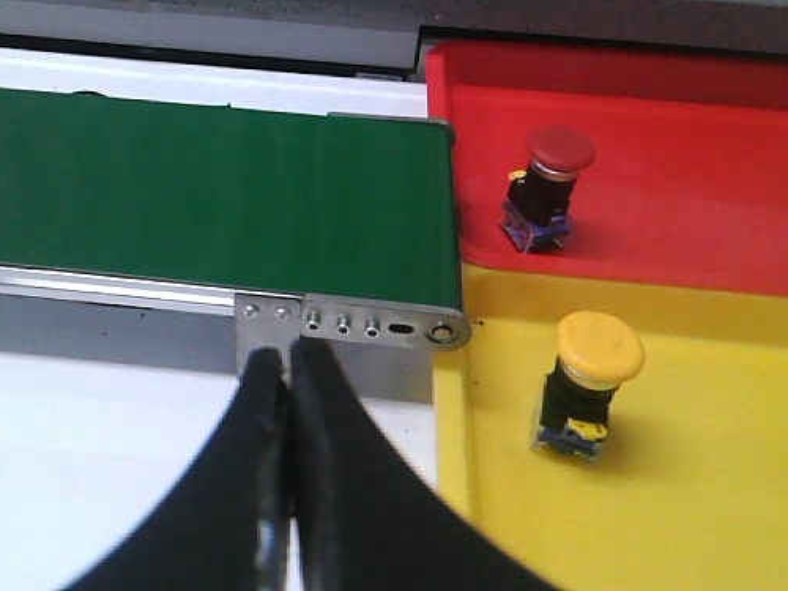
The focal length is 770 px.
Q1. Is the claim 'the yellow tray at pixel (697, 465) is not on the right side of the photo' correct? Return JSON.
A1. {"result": "no"}

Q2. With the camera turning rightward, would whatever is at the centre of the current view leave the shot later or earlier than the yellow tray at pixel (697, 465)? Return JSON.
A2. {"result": "earlier"}

